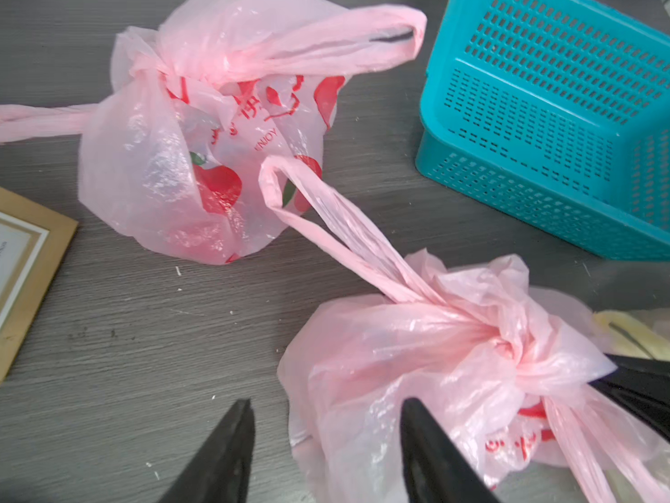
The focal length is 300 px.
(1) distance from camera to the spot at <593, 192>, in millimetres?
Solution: ~427 mm
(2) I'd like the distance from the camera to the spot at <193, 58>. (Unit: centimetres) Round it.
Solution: ~20 cm
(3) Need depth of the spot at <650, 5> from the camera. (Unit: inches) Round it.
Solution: ~23 in
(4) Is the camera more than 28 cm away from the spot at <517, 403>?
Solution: no
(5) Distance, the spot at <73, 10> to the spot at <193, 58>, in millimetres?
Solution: ~326 mm
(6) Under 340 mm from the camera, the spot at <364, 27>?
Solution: yes
